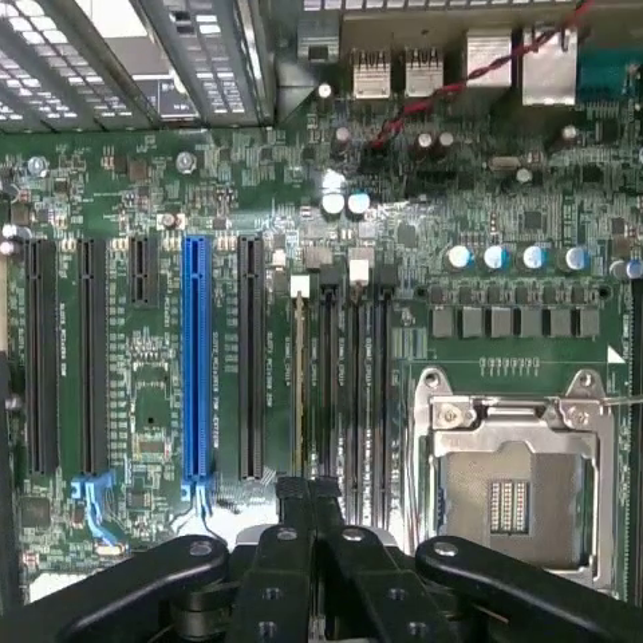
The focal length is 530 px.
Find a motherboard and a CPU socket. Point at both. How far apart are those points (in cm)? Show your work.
Motherboard: at (227, 311), depth ~ 20.1 cm
CPU socket: at (521, 472), depth ~ 19.3 cm
Offset across the image ~ 12.4 cm
Depth offset = 20.1 - 19.3 = 0.8 cm
Straight-line distance = sqrt(offset across the image**2 + depth offset**2) = sqrt(12.4**2 + 0.8**2) = 12.4 cm
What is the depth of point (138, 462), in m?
0.205
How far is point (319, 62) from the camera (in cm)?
17.8
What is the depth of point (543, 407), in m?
0.191
